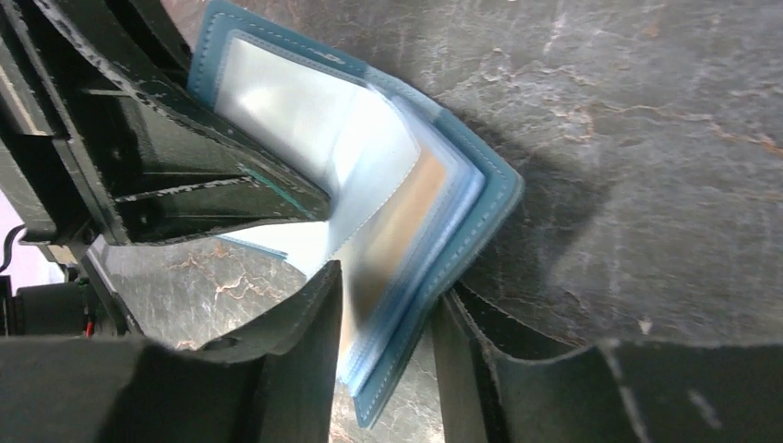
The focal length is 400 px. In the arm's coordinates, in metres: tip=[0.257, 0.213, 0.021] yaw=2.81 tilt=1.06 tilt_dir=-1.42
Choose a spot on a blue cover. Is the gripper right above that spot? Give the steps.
Blue cover: at (226, 18)
Spot straight below the gripper: (385, 267)
Gap right in the picture ≈ -0.028 m
Gap up in the picture ≈ 0.084 m
Picture right, in the arm's axes = (cos(yaw), sin(yaw)) = (cos(2.81), sin(2.81)) = (-0.946, 0.326)
Picture up, in the arm's axes = (-sin(yaw), cos(yaw)) = (-0.326, -0.946)
Move = gap right · picture right + gap up · picture up = -0.028 · (-0.946, 0.326) + 0.084 · (-0.326, -0.946) = (-0.001, -0.089) m
New position = tip + move = (0.257, 0.213) + (-0.001, -0.089) = (0.256, 0.124) m
Length of the move = √((-0.001)² + (-0.089)²) = 0.089 m
Lined up (within 0.02 m)? 0.089 ≥ 0.02, so no
